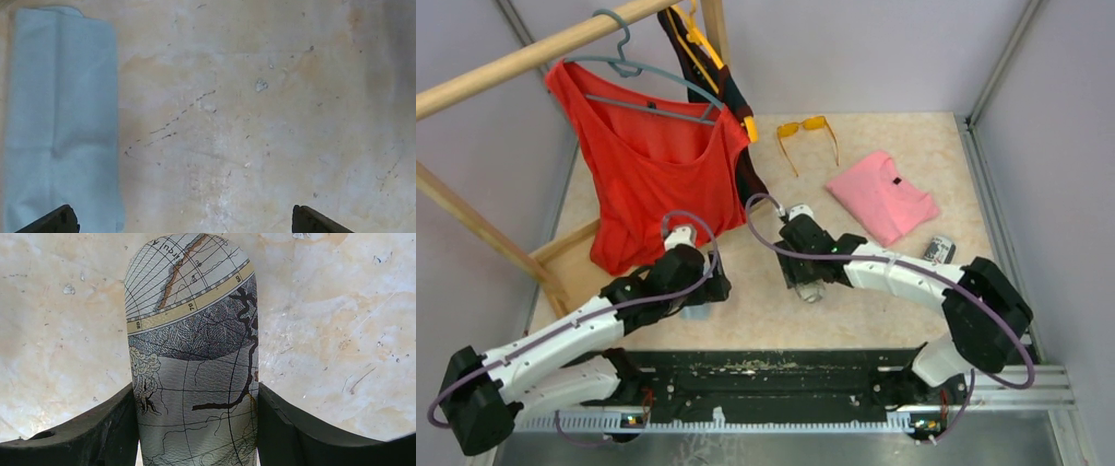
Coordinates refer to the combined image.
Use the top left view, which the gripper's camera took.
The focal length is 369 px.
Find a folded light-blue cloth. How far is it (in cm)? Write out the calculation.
Pixel: (60, 121)
Opposite edges: (5, 130), (117, 130)
Apparent size = 117 - 5 = 112 px
Actual size ≈ 6.0 cm
Distance = focal length · actual size / apparent size = 369 · 6.0 / 112 = 19.8 cm
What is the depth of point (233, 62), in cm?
23.0
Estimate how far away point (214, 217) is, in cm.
24.4
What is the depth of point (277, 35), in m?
0.24
